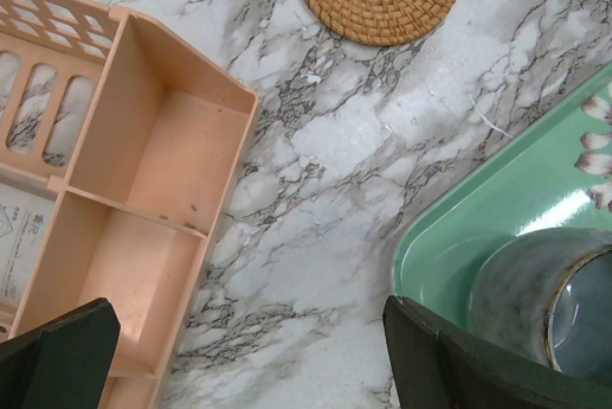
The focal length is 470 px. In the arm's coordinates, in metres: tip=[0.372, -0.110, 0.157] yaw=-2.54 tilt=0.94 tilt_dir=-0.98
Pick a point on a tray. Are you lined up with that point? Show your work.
Tray: pixel (547, 179)
Where the gripper would land, going straight down: (255, 296)
Offset right in the picture ≈ 0.185 m
Offset up in the picture ≈ 0.072 m
Picture right, in the arm's axes = (cos(yaw), sin(yaw)) = (cos(-2.54), sin(-2.54)) = (-0.824, -0.566)
Picture up, in the arm's axes = (-sin(yaw), cos(yaw)) = (0.566, -0.824)
Move = offset right * picture right + offset up * picture up = 0.185 * (-0.824, -0.566) + 0.072 * (0.566, -0.824) = (-0.112, -0.164) m
Target = tip + move = (0.372, -0.110) + (-0.112, -0.164) = (0.260, -0.274) m
Length of the move = sqrt((-0.112)^2 + (-0.164)^2) = 0.199 m
Lined up (within 0.02 m)? 0.199 >= 0.02, so no
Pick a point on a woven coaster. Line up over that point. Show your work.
Woven coaster: pixel (377, 1)
Where the gripper would land, going straight down: (255, 296)
Offset right in the picture ≈ 0.077 m
Offset up in the picture ≈ 0.183 m
Picture right, in the arm's axes = (cos(yaw), sin(yaw)) = (cos(-2.54), sin(-2.54)) = (-0.824, -0.566)
Picture up, in the arm's axes = (-sin(yaw), cos(yaw)) = (0.566, -0.824)
Move = offset right * picture right + offset up * picture up = 0.077 * (-0.824, -0.566) + 0.183 * (0.566, -0.824) = (0.040, -0.194) m
Target = tip + move = (0.372, -0.110) + (0.040, -0.194) = (0.412, -0.304) m
Length of the move = sqrt(0.040^2 + (-0.194)^2) = 0.198 m
Lined up before the move (within 0.02 m)? 0.198 >= 0.02, so no
